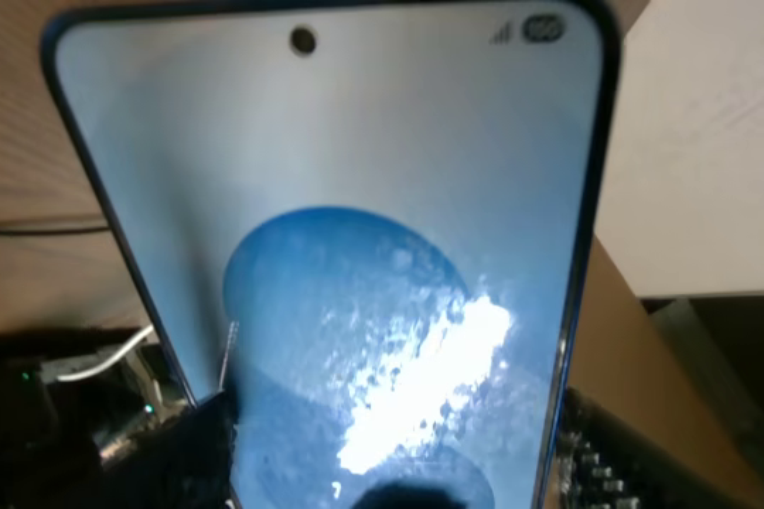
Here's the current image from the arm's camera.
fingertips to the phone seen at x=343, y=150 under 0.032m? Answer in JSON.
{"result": false}

